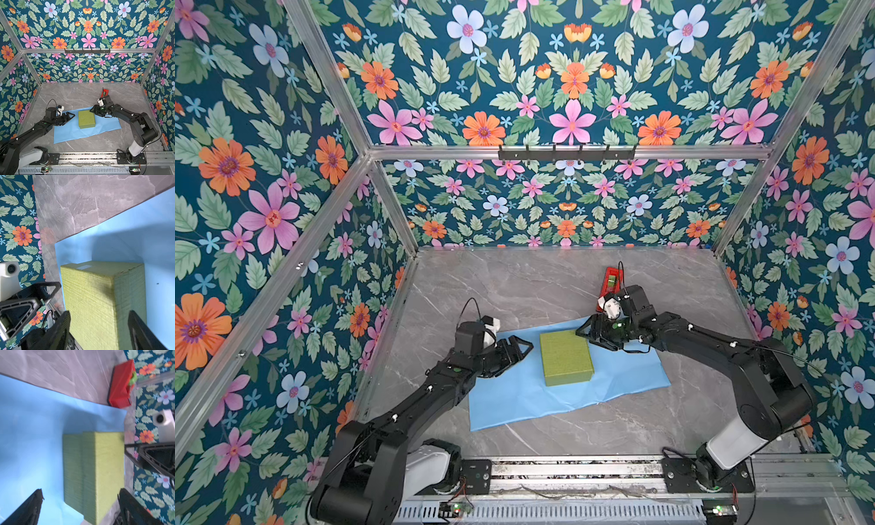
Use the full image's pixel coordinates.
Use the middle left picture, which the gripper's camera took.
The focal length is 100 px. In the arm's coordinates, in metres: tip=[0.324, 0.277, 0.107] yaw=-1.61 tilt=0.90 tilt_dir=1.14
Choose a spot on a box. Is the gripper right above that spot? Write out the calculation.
Box: at (91, 296)
Going straight down, the gripper lands at: (107, 309)
Error right in the image: about -0.025 m
Error up in the image: about 0.004 m
Image right, in the arm's axes = (cos(yaw), sin(yaw)) = (cos(-1.61), sin(-1.61)) = (-0.039, -0.999)
Image up, in the arm's axes = (-sin(yaw), cos(yaw)) = (0.999, -0.039)
Move = error right * image right + error up * image up = -0.025 * (-0.039, -0.999) + 0.004 * (0.999, -0.039) = (0.005, 0.025) m
Goal = tip + move = (0.324, 0.277) + (0.005, 0.025) = (0.329, 0.302) m
Length of the move = sqrt(0.005^2 + 0.025^2) = 0.025 m
Lined up (within 0.02 m)? 0.025 >= 0.02, so no
